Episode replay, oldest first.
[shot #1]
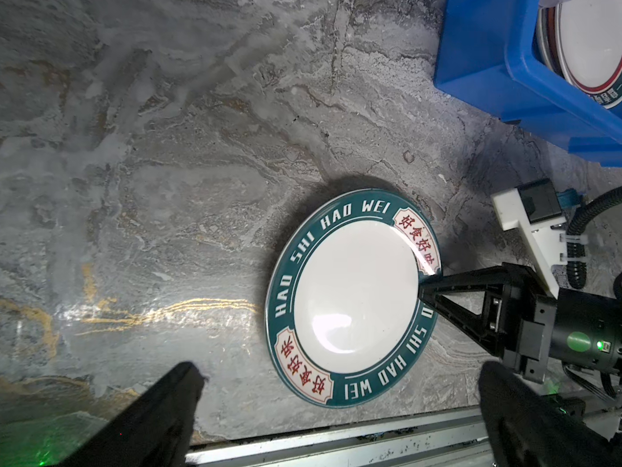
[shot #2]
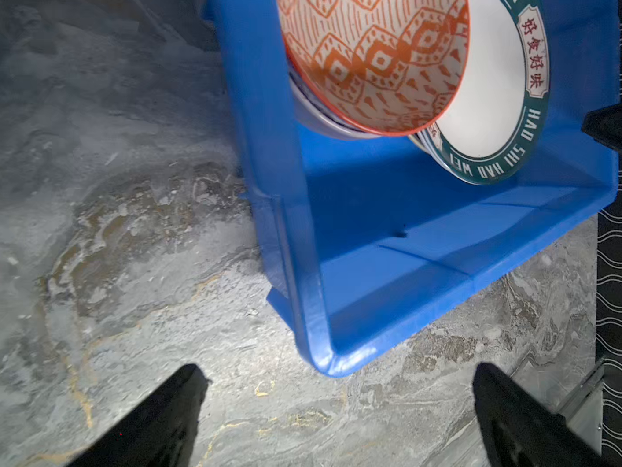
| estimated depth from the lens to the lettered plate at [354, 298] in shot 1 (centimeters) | 26.7 |
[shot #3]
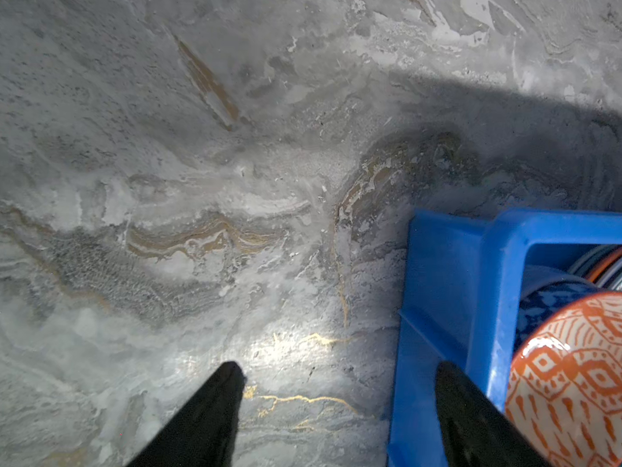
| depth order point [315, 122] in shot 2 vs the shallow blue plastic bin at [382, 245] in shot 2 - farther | shallow blue plastic bin at [382, 245] in shot 2 |
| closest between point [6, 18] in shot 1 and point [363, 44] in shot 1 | point [6, 18] in shot 1 |
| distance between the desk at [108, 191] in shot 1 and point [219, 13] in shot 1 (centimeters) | 13.1 |
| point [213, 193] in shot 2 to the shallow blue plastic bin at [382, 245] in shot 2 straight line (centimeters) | 13.6 |
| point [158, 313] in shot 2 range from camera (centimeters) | 18.8 |
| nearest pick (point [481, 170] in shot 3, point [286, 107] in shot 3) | point [286, 107] in shot 3 |
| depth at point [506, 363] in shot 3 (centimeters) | 11.8 |
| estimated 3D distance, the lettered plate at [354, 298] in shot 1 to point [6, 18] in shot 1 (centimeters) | 27.5 |
